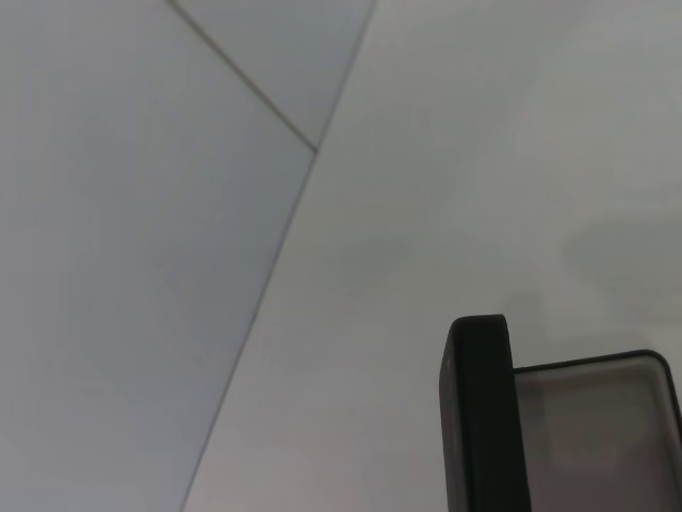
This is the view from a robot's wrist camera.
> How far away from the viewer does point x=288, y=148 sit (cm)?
47.7 cm
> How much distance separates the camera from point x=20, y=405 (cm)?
33.8 cm
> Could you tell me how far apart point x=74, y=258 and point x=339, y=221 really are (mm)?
186 mm
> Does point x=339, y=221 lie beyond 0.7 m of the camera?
no
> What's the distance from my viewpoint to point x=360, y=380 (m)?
0.388 m
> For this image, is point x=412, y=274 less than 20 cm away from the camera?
no
